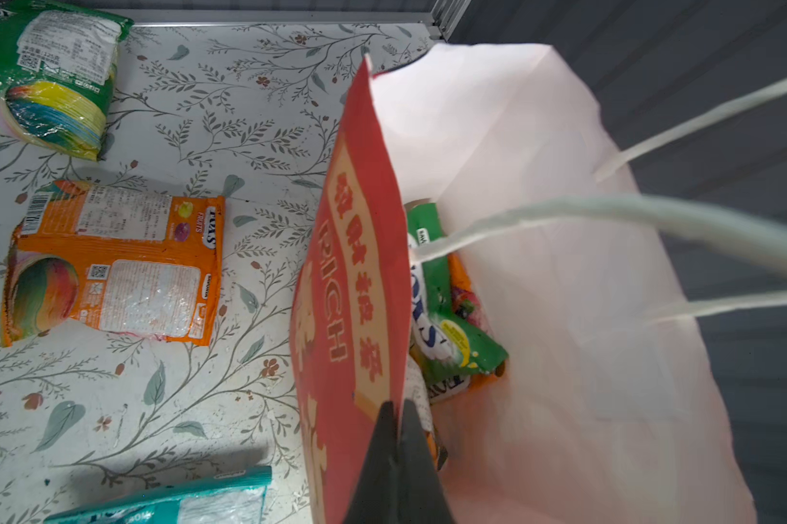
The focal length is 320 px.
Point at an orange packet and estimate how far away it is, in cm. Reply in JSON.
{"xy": [114, 258], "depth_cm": 26.5}
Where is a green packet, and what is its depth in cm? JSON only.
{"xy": [28, 80], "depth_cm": 27.0}
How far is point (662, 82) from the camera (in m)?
0.386
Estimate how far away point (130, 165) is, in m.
0.321
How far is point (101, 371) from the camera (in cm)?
26.5
